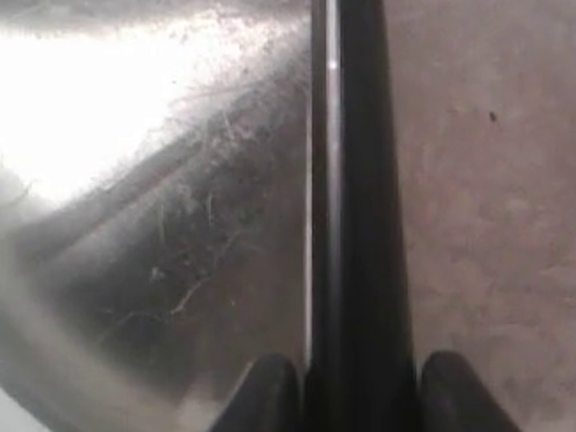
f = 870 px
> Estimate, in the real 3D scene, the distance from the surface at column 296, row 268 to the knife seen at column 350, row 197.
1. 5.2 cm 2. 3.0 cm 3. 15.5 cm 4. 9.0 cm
1.
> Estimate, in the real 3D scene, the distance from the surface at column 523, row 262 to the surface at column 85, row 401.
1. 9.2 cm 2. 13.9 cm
1.
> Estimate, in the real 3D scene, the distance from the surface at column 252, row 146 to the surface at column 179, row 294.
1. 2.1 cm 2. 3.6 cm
2.
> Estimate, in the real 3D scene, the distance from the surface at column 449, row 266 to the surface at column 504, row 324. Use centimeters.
1.6 cm
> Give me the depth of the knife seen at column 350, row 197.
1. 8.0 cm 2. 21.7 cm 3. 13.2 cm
3.
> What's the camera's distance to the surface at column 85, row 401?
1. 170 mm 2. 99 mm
1.
